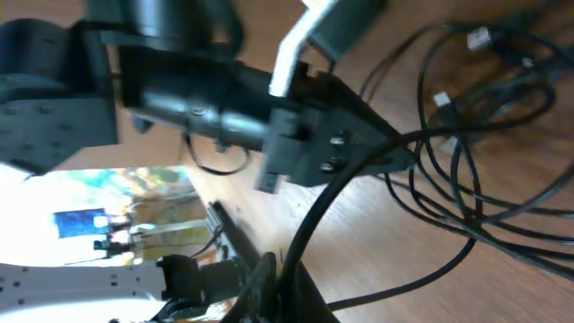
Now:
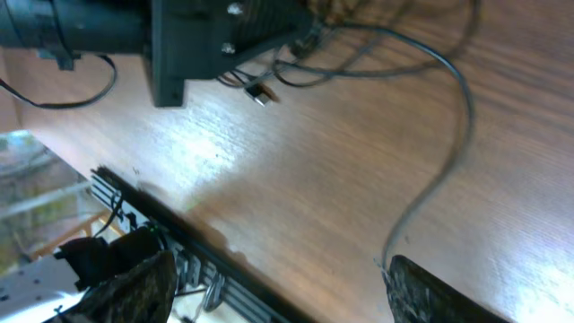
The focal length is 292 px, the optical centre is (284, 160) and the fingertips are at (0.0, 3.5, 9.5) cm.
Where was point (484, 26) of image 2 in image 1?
out of view
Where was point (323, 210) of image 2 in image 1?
[390, 282]
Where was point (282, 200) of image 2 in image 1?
[350, 262]
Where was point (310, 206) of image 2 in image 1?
[377, 276]
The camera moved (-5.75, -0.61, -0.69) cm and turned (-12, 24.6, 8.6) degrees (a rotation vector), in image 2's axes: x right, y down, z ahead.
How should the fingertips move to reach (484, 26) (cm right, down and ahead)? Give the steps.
Match in image 1: out of view, so can't triangulate
Estimated depth: about 20.2 cm
Right of the camera: about 14.0 cm
Down from the camera: about -9.4 cm
From the fingertips = (right, down, depth) - fingertips = (14.0, -9.4, 20.2) - (0.0, 3.5, 9.5) = (14.0, -12.9, 10.7) cm
Between the fingers? no
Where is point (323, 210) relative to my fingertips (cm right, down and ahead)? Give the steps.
Match in image 1: (390, 282)
Lens distortion: small
With the camera's turn undone = (390, 282) rotated by (12, -24.6, -8.6) degrees = (269, 203)
Parallax in x = 269 - 323 = -54 px
Pixels from centre = 269 - 284 = -15 px
Depth = (focal length * move right - pixels from centre * move ahead) / parallax = (292 * (-5.75) - (-15) * (-0.69)) / (-54) = (-1679 - 10.35) / (-54) = -1689.35 / (-54) = 31.3 cm
Right of the camera = (x - centre x) * depth / focal length = (323 - 284) * 31.3 / 292 = 4.2 cm
Down from the camera = (y - centre y) * depth / focal length = (210 - 160) * 31.3 / 292 = 5.4 cm
From the fingertips = (right, down, depth) - fingertips = (4.2, 5.4, 31.3) - (0.0, 3.5, 9.5) = (4.2, 1.9, 21.8) cm
Between the fingers? no
